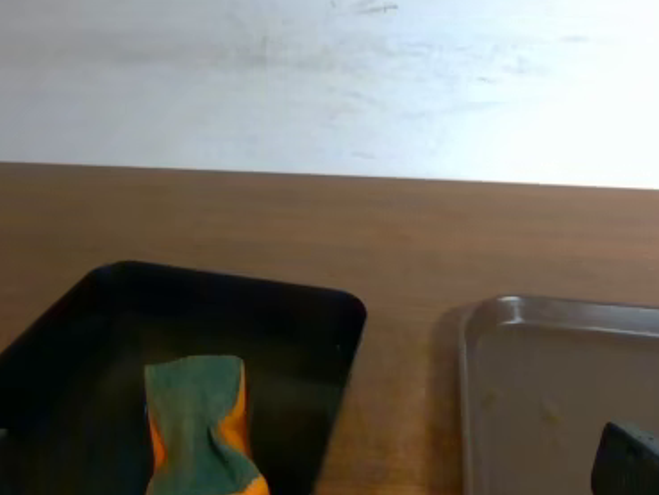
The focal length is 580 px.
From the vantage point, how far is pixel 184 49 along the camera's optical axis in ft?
1.901

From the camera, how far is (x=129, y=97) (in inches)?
24.01

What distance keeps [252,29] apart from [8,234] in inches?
11.75

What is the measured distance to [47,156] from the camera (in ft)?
2.149

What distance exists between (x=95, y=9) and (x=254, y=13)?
0.530ft

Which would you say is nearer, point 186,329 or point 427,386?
point 427,386

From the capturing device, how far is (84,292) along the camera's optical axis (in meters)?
0.365

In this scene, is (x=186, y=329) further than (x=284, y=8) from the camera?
No

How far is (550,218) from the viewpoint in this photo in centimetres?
54.2

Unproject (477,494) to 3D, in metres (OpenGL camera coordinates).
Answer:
(0.072, -0.121, -0.284)

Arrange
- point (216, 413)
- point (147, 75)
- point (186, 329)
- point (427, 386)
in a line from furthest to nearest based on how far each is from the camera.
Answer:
1. point (147, 75)
2. point (186, 329)
3. point (427, 386)
4. point (216, 413)

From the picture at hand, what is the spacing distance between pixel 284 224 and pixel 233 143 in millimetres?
144

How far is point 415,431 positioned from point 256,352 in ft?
0.373

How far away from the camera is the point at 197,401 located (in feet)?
0.970

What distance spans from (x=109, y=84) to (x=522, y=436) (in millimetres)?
522

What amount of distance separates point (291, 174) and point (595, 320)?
349 mm

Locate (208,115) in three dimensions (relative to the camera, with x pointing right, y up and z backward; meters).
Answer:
(-0.129, 0.140, -0.611)

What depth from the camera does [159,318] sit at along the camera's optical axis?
0.399 metres

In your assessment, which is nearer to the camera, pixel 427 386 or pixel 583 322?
pixel 427 386

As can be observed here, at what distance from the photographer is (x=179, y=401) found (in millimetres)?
295

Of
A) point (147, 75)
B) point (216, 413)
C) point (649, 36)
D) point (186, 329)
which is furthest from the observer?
point (147, 75)

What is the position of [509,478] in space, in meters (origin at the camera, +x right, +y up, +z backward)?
(0.091, -0.116, -0.292)

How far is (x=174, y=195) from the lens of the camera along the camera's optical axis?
0.585m
